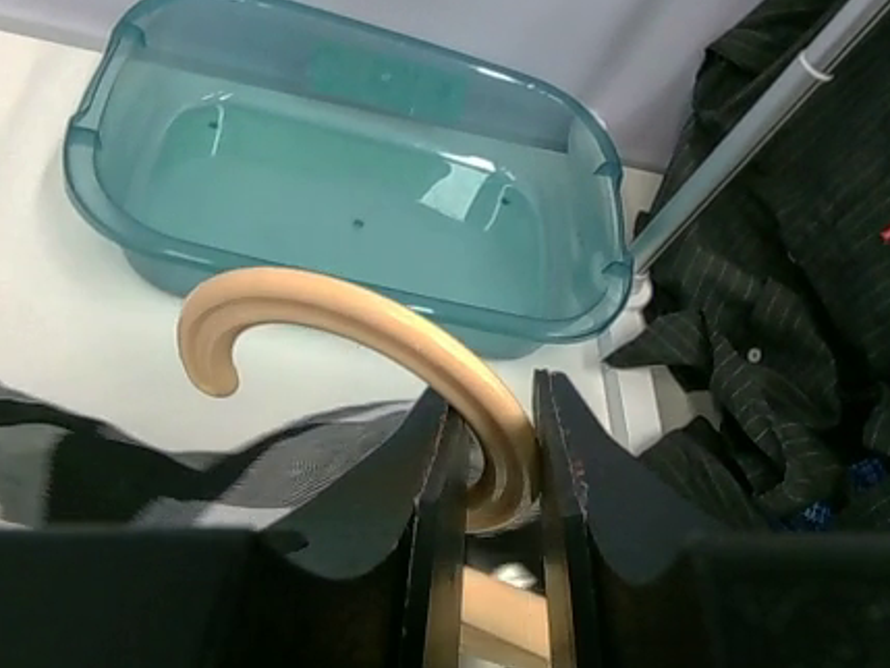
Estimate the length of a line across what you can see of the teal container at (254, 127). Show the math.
True size ~ 36.8 cm
Opposite edges: (76, 114), (623, 224)
Size in pixels = sqrt((623 - 76)**2 + (224 - 114)**2) = 558 px
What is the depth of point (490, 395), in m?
0.12
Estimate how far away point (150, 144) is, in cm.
57.0
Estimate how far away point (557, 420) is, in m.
0.11
